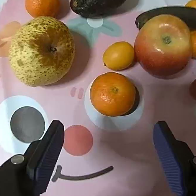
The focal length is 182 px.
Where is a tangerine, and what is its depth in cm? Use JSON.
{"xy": [113, 94], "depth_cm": 17.1}
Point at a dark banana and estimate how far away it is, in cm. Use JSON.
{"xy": [189, 20], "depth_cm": 21.0}
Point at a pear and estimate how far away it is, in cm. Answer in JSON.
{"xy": [41, 51], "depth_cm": 14.9}
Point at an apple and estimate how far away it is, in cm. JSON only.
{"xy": [162, 45], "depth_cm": 17.4}
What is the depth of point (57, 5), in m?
0.20
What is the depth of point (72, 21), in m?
0.22
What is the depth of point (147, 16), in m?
0.21
